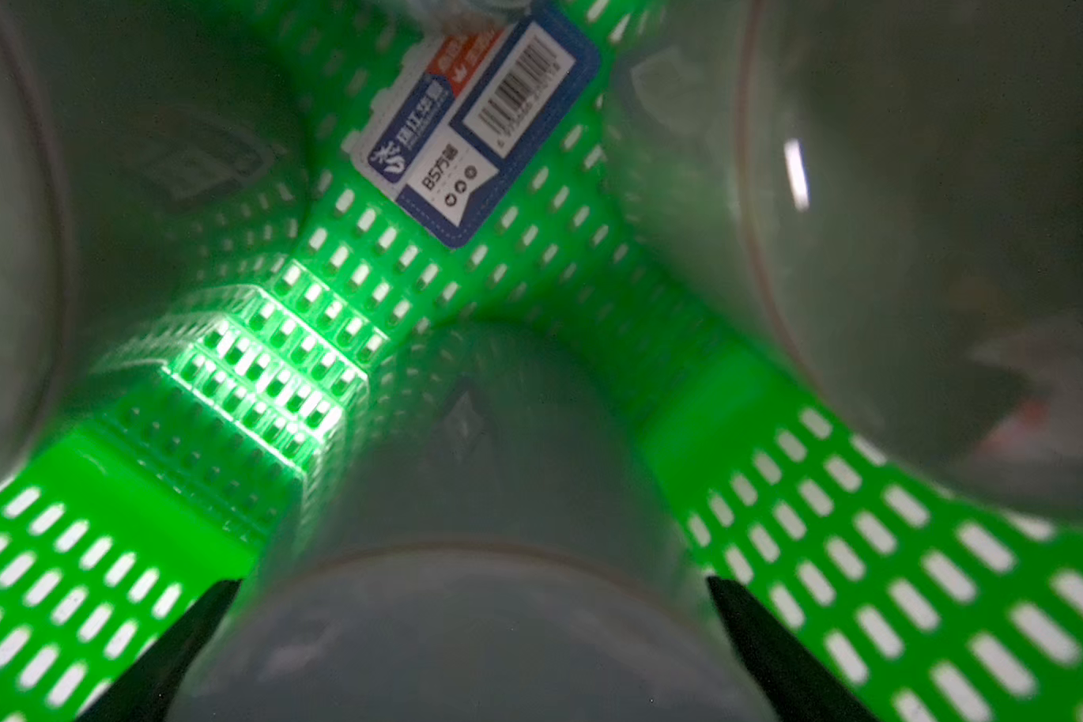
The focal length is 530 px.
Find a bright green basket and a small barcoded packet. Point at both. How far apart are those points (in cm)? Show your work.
Bright green basket: at (1024, 642), depth ≈ 7.9 cm
Small barcoded packet: at (481, 96), depth ≈ 12.3 cm
Gap in the image plane ≈ 12.2 cm
Depth gap = 12.3 - 7.9 = 4.4 cm
Total distance = √(gap in the image plane² + depth gap²) = √(12.2² + 4.4²) = 13.0 cm
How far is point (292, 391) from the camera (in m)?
0.145
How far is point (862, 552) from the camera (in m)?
0.101
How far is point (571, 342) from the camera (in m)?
0.138
